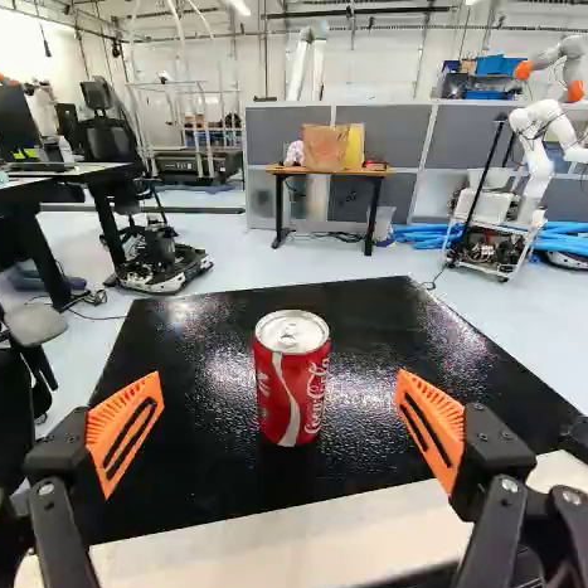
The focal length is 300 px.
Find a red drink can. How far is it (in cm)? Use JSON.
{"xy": [294, 385], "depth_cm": 21.1}
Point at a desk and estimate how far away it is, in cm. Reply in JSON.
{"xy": [28, 188], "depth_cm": 147.2}
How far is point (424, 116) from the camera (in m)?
2.562
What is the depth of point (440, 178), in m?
2.845
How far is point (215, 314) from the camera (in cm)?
42.6
